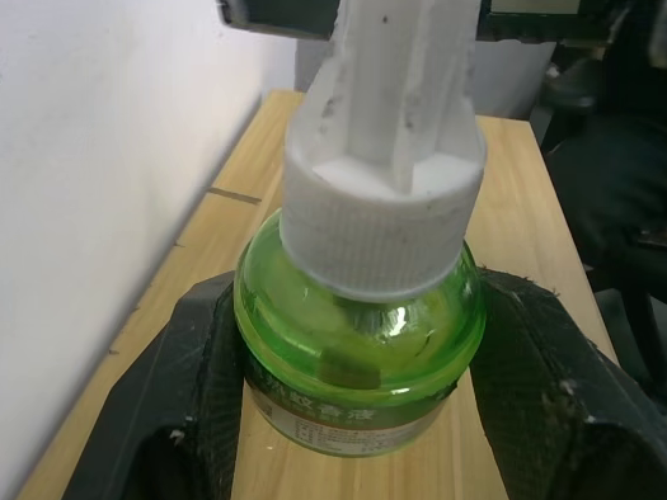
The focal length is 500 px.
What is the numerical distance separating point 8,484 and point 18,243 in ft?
0.361

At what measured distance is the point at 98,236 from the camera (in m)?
0.264

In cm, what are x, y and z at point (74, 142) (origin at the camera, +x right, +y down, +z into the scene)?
(-12.3, -5.1, 23.2)

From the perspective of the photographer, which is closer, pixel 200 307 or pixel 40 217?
pixel 200 307

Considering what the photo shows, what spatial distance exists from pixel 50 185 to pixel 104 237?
5.6 centimetres

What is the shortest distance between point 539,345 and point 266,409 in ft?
0.138

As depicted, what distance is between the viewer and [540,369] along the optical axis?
0.065 metres

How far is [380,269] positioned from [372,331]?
1.0 centimetres

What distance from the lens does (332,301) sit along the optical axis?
0.068m

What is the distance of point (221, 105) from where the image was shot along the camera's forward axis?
1.412 ft

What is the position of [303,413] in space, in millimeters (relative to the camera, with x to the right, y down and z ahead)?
(-5, 24, 73)

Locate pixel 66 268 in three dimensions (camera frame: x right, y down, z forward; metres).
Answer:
(-0.131, 0.009, 0.239)

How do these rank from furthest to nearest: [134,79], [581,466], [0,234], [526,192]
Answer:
[526,192] > [134,79] > [0,234] > [581,466]

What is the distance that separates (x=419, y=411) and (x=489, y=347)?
1.5 centimetres

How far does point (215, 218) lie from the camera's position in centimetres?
37.8

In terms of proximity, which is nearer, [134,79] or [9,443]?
[9,443]

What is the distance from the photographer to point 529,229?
1.296ft

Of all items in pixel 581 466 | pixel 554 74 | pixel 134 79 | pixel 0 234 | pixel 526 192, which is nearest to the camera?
pixel 581 466

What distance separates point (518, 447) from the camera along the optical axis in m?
0.069

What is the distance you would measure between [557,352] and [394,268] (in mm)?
24

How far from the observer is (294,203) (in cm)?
6.4

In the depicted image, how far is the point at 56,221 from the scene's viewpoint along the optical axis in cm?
22.7

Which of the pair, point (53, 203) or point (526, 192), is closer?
point (53, 203)
